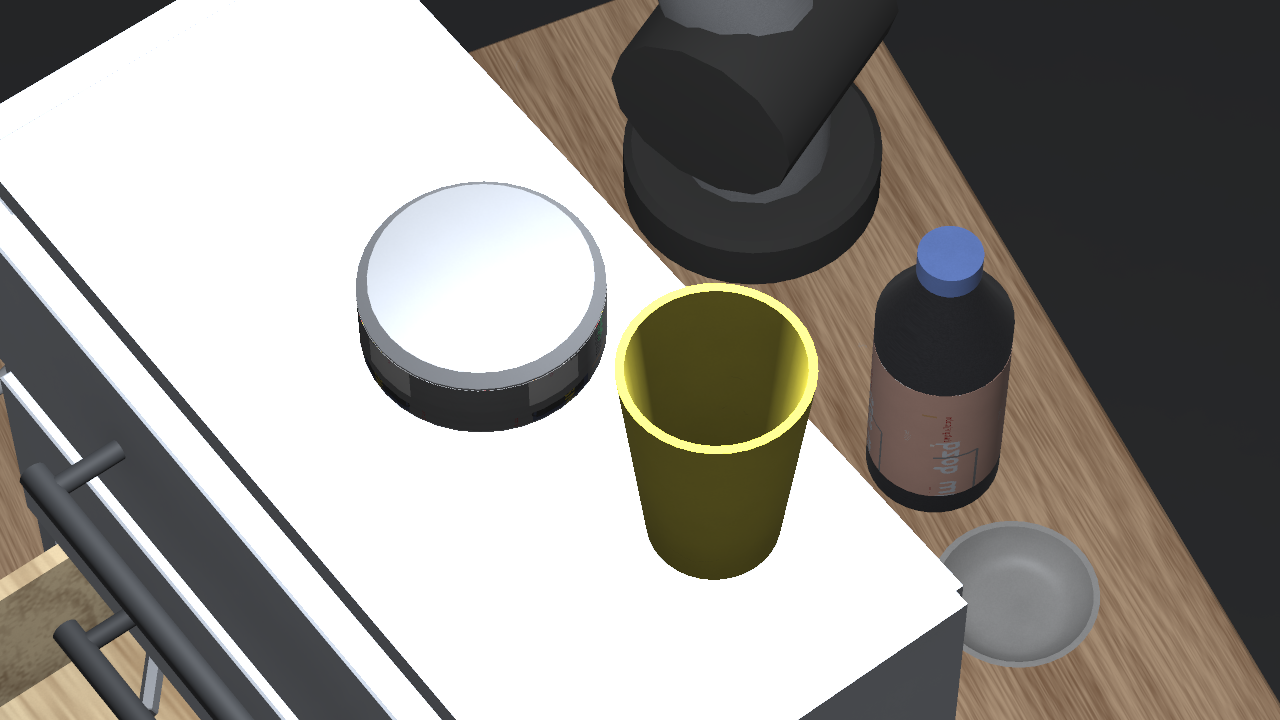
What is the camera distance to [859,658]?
157.0 centimetres

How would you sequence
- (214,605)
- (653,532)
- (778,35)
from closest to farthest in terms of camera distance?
(653,532), (214,605), (778,35)

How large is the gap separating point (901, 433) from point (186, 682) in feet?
2.114

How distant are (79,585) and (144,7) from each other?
173.0 centimetres

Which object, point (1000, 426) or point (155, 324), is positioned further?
point (1000, 426)

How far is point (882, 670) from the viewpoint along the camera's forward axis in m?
1.574

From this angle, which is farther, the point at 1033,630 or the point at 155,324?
the point at 1033,630

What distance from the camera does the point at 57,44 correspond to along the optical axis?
3.575m

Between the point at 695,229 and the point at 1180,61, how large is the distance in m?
1.321

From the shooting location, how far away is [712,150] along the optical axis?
225.8 centimetres

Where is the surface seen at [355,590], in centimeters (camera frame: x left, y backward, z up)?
(9.4, -158.5, -7.7)

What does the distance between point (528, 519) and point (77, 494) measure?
24.8 centimetres

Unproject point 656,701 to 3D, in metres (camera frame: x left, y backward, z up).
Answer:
(-0.005, -1.562, -0.112)

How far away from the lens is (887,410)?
86.88 inches

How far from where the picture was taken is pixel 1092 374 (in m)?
3.411

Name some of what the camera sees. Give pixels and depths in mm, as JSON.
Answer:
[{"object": "bowl", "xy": [1023, 593], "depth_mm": 2231}, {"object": "can", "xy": [482, 306], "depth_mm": 1605}]

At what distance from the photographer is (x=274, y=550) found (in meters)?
1.611

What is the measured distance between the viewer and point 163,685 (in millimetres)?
1940
